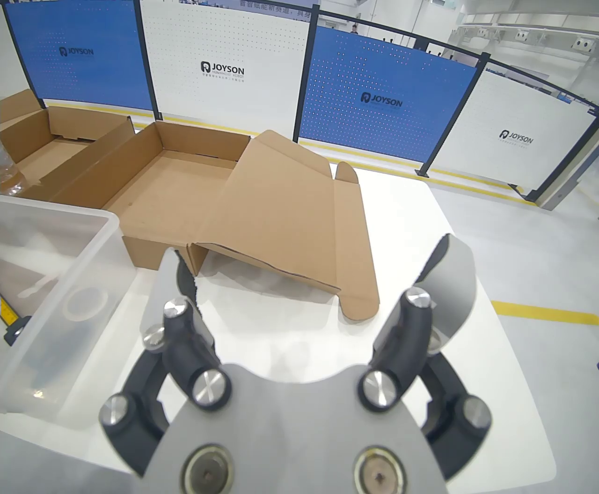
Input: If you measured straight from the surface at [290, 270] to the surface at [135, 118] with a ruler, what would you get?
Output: Close to 2.98 m.
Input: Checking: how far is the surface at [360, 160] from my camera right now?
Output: Depth: 2.36 m.
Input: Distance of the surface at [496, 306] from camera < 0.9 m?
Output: no
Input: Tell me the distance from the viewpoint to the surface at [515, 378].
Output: Close to 0.28 m.
